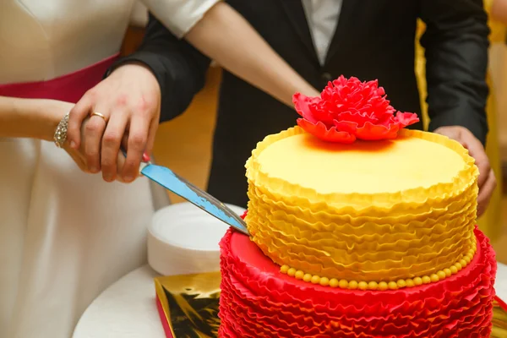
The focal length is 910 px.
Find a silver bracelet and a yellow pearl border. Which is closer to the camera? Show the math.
Silver bracelet: at (62, 131), depth: about 125.9 cm
Yellow pearl border: at (383, 284), depth: about 101.2 cm
Comparison: 101.2 < 125.9
Answer: yellow pearl border
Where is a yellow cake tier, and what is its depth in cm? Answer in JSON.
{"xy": [362, 204], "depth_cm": 99.4}
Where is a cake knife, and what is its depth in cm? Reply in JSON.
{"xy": [191, 193], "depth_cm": 119.7}
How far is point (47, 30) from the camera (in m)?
1.338
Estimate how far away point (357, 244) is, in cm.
100.2
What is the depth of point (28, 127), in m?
1.286
